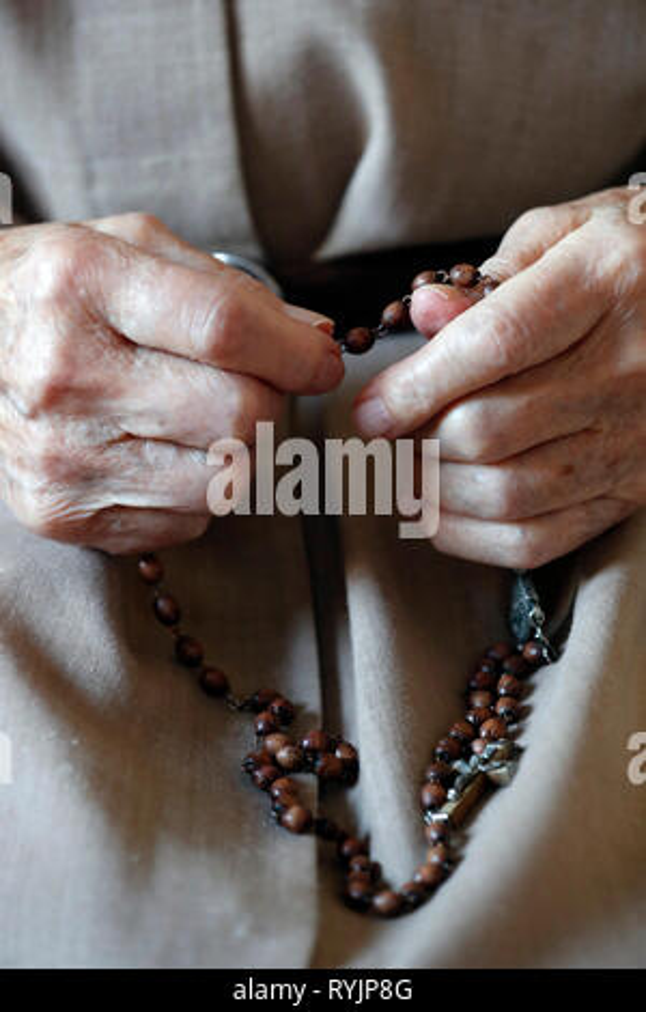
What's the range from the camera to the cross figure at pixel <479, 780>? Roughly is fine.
0.49 m
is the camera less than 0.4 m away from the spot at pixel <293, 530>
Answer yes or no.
no
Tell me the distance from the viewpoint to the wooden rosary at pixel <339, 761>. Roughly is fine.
0.51 m
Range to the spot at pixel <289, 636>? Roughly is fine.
0.55 m
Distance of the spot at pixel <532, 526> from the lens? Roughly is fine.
0.53 m
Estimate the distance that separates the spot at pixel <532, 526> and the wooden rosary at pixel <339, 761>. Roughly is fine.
0.10 m
